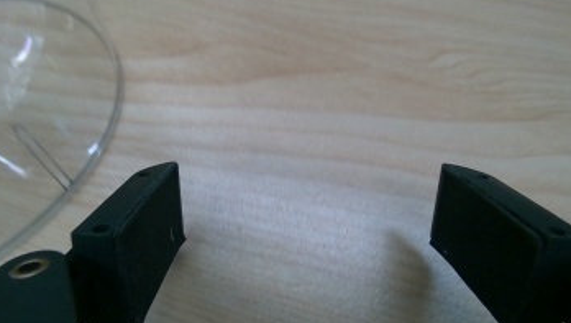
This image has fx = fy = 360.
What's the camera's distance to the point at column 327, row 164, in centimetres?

12.5 cm

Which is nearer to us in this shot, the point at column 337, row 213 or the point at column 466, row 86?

the point at column 337, row 213

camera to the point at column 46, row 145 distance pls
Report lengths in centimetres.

12.2 cm

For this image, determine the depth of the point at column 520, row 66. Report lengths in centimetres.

15.6 cm

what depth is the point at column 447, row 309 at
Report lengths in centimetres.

10.2 cm

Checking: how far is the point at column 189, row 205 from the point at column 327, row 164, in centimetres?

4.8 cm

